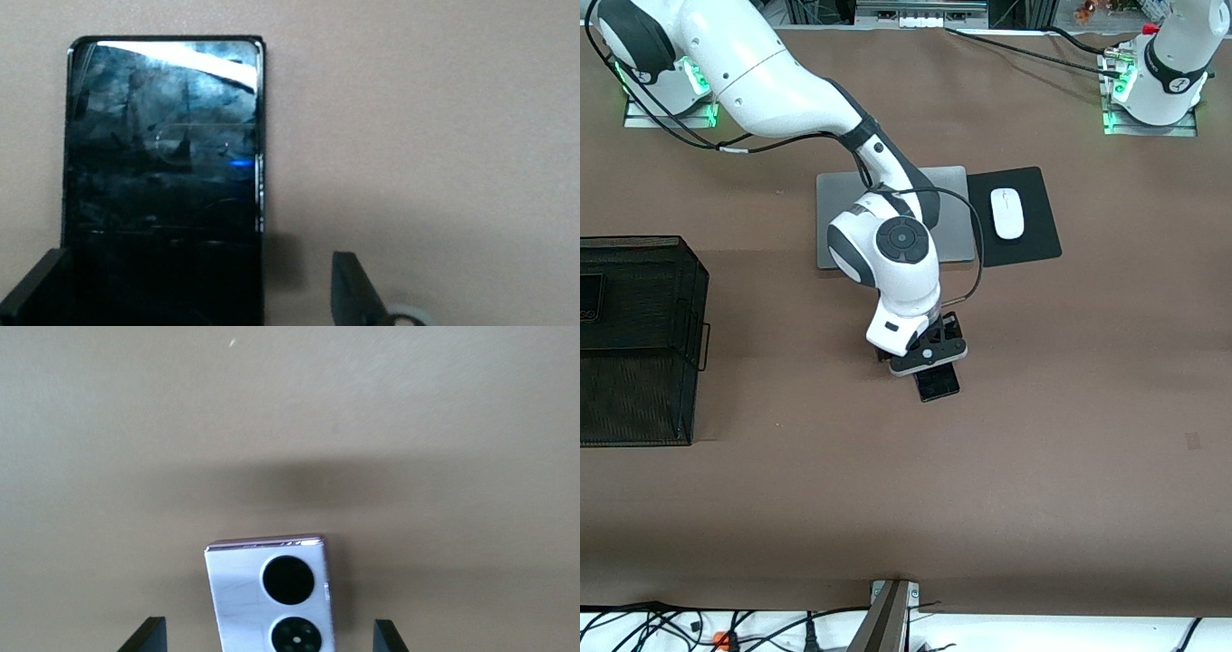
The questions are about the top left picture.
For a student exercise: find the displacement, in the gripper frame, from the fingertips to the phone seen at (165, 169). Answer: left 0.014 metres, up 0.036 metres, back 0.000 metres
